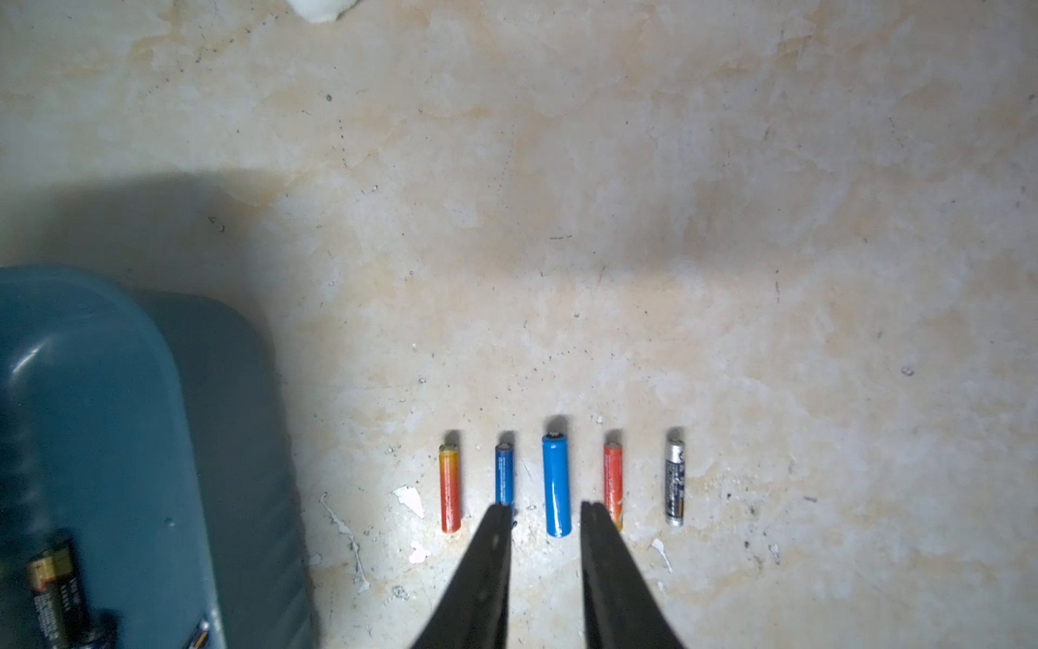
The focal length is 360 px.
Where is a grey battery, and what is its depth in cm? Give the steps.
Location: (676, 447)
Edges: (674, 439), (674, 525)
Size in pixels = 525 - 439 = 86 px
True size ≈ 4.4 cm
Depth = focal length * true size / size in pixels = 360 * 4.4 / 86 = 18.4 cm
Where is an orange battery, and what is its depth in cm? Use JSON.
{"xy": [448, 451], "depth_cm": 19.4}
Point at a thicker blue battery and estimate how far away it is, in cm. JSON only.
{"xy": [557, 463], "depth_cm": 19.2}
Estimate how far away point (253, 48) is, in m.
0.197
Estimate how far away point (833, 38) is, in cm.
20.2
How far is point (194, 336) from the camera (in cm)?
14.3
